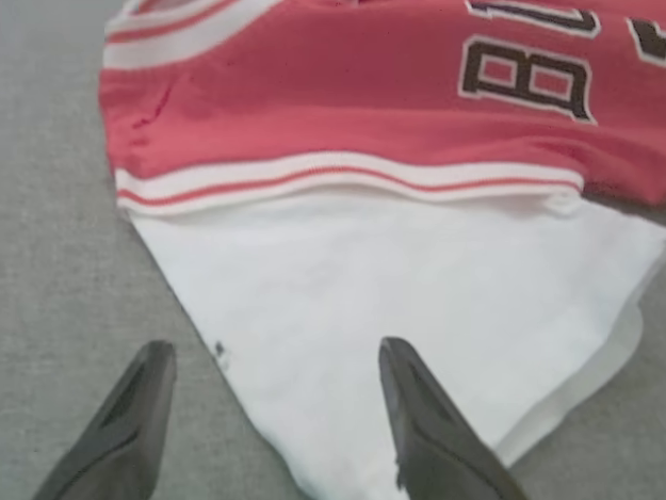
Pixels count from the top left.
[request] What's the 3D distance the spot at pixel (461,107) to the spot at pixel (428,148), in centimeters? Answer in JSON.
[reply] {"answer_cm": 4}
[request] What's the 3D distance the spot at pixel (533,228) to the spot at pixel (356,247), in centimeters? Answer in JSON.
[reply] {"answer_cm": 6}
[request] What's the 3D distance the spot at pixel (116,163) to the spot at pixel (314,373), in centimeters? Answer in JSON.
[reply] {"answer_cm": 10}
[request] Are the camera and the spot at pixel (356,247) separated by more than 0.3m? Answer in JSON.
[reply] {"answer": false}
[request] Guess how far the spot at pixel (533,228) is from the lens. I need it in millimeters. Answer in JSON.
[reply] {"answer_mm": 185}
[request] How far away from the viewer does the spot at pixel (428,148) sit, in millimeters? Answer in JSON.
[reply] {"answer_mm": 203}
